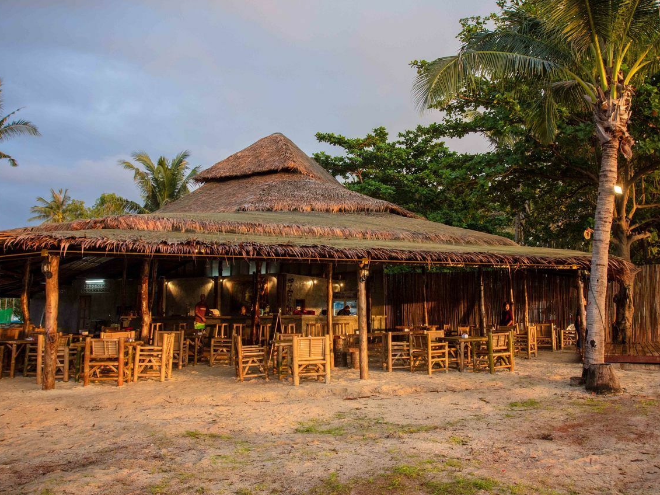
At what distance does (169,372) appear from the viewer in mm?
9897

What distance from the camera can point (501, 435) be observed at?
5.78 m

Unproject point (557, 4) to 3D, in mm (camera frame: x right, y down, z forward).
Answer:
(3512, -3738, 8015)

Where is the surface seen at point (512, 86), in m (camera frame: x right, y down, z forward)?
(3.65, -3.22, 10.47)

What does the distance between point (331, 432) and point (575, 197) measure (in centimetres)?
1479

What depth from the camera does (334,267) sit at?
15313mm

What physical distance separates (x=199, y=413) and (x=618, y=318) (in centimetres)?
1141

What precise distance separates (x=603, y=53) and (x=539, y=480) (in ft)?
23.2

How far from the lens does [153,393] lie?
852cm

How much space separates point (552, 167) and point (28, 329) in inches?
549

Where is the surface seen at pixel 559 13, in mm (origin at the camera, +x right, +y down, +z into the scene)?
(3545, -3608, 8006)

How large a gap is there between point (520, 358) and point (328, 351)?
5495mm

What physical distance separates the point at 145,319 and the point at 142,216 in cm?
241

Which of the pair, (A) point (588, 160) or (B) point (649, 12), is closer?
(B) point (649, 12)

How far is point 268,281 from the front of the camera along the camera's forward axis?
49.5 feet

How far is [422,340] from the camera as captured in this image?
1069cm

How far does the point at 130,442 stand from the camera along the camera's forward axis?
590 cm

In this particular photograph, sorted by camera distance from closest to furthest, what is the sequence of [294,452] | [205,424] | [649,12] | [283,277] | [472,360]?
[294,452]
[205,424]
[649,12]
[472,360]
[283,277]

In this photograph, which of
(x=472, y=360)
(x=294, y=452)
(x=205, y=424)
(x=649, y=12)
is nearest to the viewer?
(x=294, y=452)

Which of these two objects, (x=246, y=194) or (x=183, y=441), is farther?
(x=246, y=194)

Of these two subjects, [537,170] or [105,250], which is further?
[537,170]

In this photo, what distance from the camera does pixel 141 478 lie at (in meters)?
4.78

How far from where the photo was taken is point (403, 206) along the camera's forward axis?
2149 cm
